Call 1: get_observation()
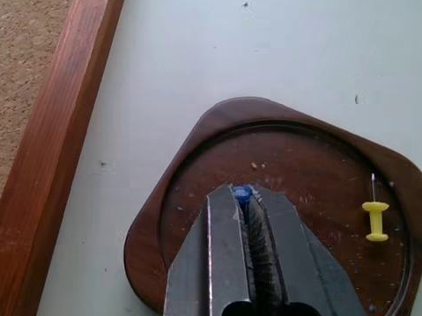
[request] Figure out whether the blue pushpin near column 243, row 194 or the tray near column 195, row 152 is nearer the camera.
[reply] The blue pushpin.
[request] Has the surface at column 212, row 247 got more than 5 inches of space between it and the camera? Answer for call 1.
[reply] Nope.
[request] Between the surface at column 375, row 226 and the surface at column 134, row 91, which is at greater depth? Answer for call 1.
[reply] The surface at column 134, row 91.
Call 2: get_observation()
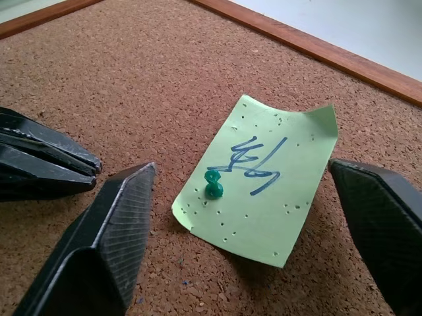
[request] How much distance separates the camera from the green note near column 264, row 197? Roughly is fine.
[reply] About 4 inches.
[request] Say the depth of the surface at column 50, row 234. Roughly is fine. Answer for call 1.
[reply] About 4 inches.
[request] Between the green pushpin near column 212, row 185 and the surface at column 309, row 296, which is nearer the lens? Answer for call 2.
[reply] The surface at column 309, row 296.
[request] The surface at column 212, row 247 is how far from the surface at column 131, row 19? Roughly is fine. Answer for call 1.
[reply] About 5 inches.
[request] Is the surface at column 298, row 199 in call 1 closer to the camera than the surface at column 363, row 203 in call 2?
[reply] Nope.
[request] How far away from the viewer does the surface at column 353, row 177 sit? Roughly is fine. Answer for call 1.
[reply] About 5 inches.
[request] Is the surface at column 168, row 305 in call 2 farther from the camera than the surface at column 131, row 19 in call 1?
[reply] Nope.
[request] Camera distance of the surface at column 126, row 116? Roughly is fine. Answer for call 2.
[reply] About 5 inches.
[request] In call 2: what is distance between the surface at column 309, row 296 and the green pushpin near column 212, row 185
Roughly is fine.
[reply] About 2 inches.
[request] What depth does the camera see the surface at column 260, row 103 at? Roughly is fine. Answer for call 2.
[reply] About 5 inches.
